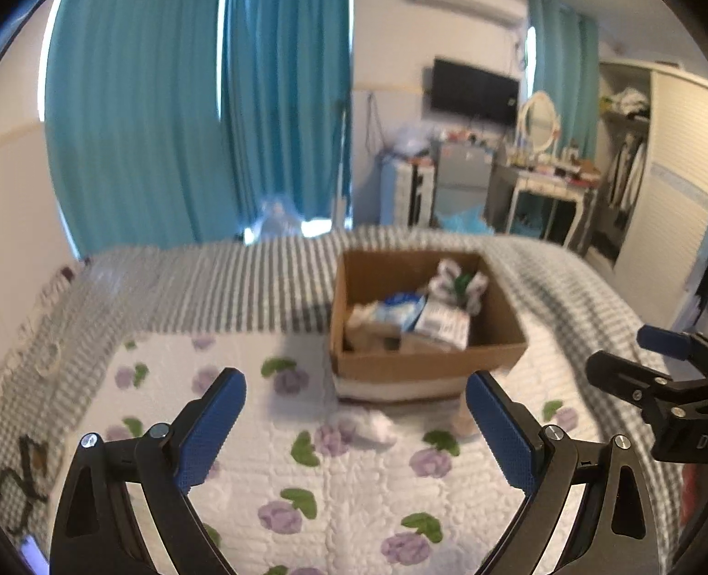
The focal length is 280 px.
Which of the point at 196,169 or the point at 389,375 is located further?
the point at 196,169

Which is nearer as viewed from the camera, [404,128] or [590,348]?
[590,348]

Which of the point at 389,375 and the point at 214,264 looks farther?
the point at 214,264

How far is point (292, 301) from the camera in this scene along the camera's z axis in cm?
44.5

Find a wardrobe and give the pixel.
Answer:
(668, 169)

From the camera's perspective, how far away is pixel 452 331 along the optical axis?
0.31 m

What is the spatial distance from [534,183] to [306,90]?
1728 mm

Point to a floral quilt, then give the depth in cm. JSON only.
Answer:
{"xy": [356, 490], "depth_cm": 24.0}

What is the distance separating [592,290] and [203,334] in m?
0.75

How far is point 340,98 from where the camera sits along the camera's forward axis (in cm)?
172.3

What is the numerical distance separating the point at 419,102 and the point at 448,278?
1860 millimetres

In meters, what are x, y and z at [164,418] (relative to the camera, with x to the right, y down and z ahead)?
(-0.246, 0.169, 0.277)

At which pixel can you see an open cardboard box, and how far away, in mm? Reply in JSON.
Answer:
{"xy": [425, 366], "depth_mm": 255}

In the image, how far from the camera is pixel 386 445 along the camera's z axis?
0.28 meters

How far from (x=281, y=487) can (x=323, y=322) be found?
24.2 centimetres

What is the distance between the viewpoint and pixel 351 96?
1.66 metres

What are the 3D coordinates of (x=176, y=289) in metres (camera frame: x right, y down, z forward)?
(-0.342, 0.002, 0.470)

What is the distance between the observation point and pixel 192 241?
1363 millimetres

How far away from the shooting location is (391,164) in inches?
65.13

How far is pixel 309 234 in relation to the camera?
598 mm
